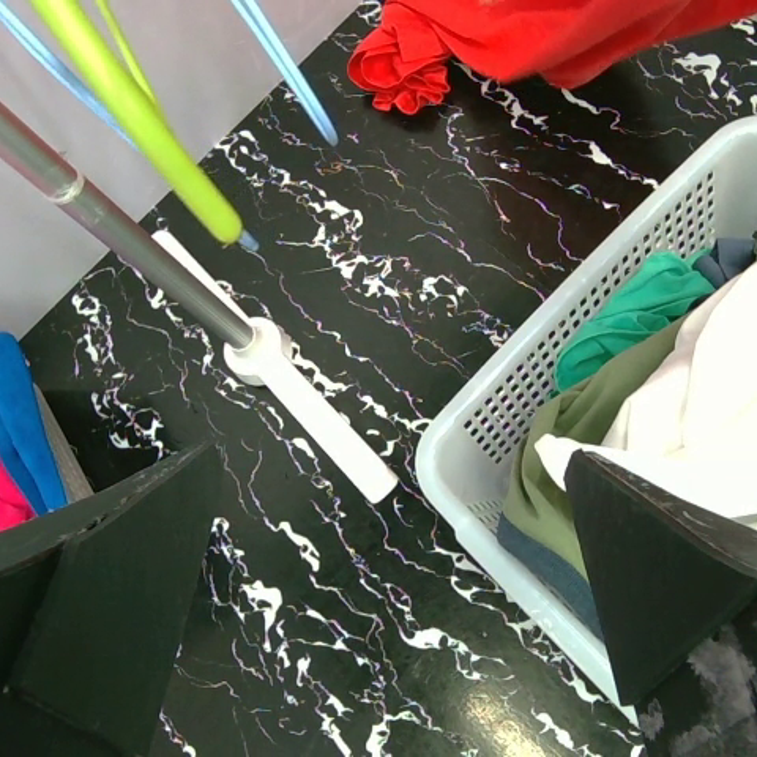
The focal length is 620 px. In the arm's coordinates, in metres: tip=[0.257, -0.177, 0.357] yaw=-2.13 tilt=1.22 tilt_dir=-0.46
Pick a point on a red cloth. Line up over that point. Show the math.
Red cloth: pixel (563, 40)
Where the gripper would land: (499, 548)
Gap right in the picture ≈ 0.068 m
Gap up in the picture ≈ 0.366 m
Picture right, in the arm's axes = (cos(yaw), sin(yaw)) = (cos(-2.13), sin(-2.13)) = (-0.531, -0.848)
Picture up, in the arm's axes = (-sin(yaw), cos(yaw)) = (0.848, -0.531)
Move = gap right × picture right + gap up × picture up = 0.068 × (-0.531, -0.848) + 0.366 × (0.848, -0.531) = (0.274, -0.252) m
Target = tip + move = (0.257, -0.177) + (0.274, -0.252) = (0.531, -0.429) m
Distance to move = √(0.274² + (-0.252)²) = 0.372 m
Lined up to begin with (within 0.02 m)? 0.372 ≥ 0.02, so no
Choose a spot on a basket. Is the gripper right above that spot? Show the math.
Basket: pixel (729, 188)
Where the gripper would land: (499, 548)
Gap right in the picture ≈ 0.173 m
Gap up in the picture ≈ 0.250 m
Picture right, in the arm's axes = (cos(yaw), sin(yaw)) = (cos(-2.13), sin(-2.13)) = (-0.531, -0.848)
Picture up, in the arm's axes = (-sin(yaw), cos(yaw)) = (0.848, -0.531)
Move = gap right × picture right + gap up × picture up = 0.173 × (-0.531, -0.848) + 0.250 × (0.848, -0.531) = (0.120, -0.279) m
Target = tip + move = (0.257, -0.177) + (0.120, -0.279) = (0.377, -0.456) m
Distance to move = √(0.120² + (-0.279)²) = 0.304 m
Lined up (within 0.02 m)? 0.304 ≥ 0.02, so no
